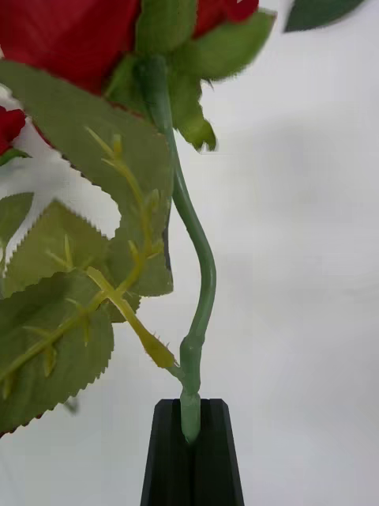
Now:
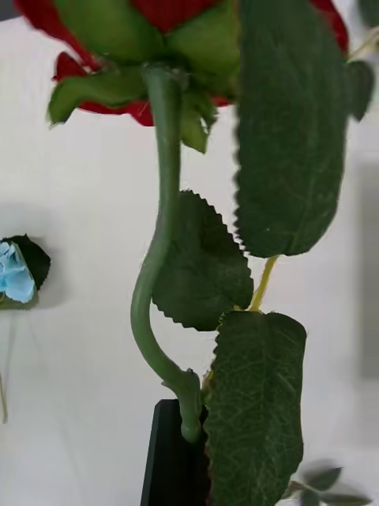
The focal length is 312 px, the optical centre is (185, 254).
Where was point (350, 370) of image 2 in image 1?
out of view
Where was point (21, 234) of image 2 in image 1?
out of view
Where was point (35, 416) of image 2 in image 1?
out of view
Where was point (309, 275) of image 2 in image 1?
[361, 260]
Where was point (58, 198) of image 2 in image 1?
out of view
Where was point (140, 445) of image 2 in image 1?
out of view
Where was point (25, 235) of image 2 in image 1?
out of view
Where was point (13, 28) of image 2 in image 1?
out of view
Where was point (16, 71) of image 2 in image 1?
out of view
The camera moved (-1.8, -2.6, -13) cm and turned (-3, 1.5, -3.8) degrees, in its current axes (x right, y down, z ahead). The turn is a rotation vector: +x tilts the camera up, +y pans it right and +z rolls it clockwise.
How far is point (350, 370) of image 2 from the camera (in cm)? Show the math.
Same point in image 1: out of view, so can't triangulate
Depth by eye: about 41.2 cm
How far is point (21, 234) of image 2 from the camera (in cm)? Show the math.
Same point in image 1: out of view, so can't triangulate
Depth by eye: about 41.2 cm
